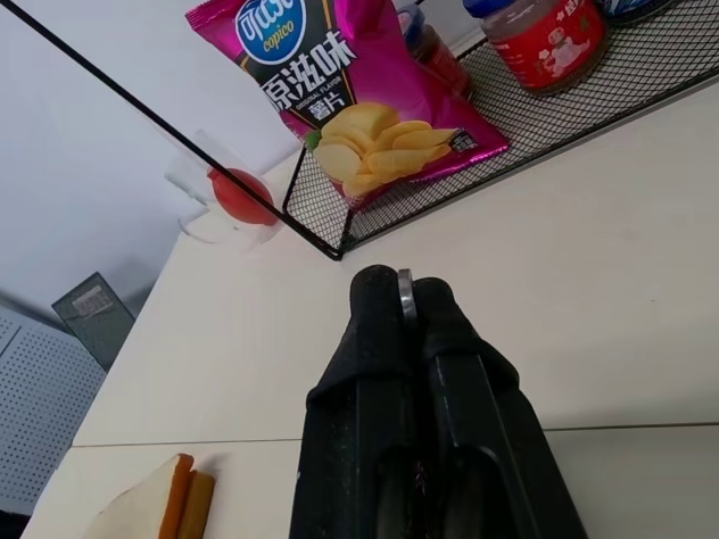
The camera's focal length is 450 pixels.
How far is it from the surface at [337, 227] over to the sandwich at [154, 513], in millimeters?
256mm.

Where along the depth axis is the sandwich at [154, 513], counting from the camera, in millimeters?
302mm.

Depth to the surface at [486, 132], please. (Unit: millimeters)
291mm.

